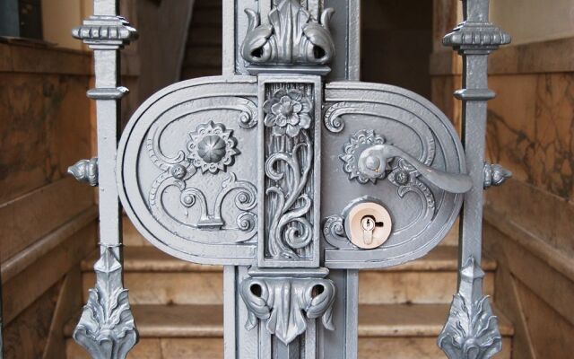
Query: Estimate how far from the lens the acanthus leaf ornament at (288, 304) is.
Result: 125.3 cm
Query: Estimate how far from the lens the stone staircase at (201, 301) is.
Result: 259.5 cm
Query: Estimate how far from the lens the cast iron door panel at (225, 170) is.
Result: 124.9 cm
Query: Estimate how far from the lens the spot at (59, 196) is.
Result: 246.9 cm
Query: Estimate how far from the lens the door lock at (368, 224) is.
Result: 124.4 cm
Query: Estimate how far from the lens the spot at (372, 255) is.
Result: 126.0 cm
